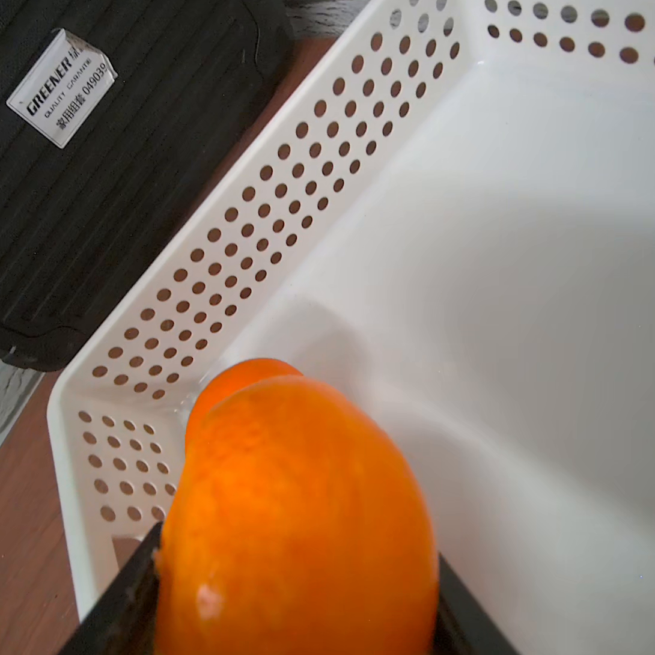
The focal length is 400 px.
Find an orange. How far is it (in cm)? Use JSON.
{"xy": [244, 560], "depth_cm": 6.5}
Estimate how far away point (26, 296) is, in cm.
31.5
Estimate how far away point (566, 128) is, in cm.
20.5
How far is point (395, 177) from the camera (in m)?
0.25
